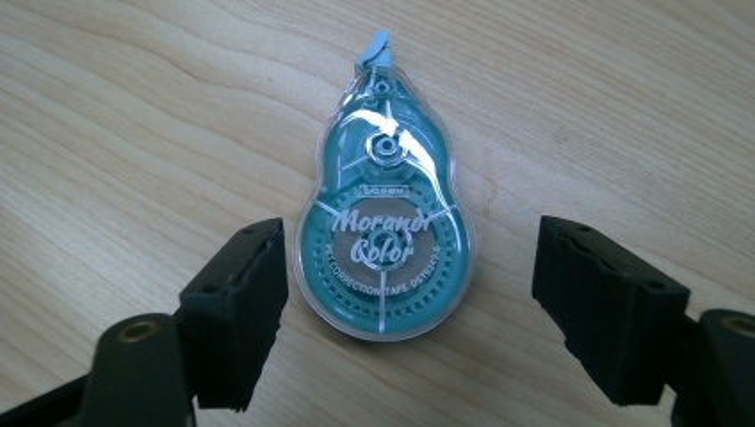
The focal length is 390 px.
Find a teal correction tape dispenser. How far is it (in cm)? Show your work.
Position in the image: (383, 251)
Opposite edges: (363, 336), (422, 102)
Size in pixels = √((422 − 363)² + (336 − 102)²) = 241 px
Real size ≈ 7.2 cm
Depth = focal length × real size ÷ size in pixels = 390 × 7.2 ÷ 241 = 11.7 cm
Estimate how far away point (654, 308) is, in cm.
6.3
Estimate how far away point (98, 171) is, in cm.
12.5
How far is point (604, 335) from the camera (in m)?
0.072
